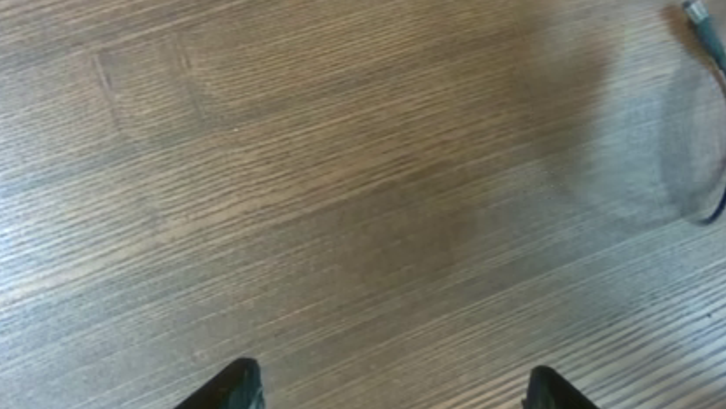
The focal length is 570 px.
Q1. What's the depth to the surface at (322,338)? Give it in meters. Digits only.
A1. 0.30

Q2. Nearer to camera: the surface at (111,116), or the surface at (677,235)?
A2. surface at (111,116)

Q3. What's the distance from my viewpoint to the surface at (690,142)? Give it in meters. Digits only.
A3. 0.34

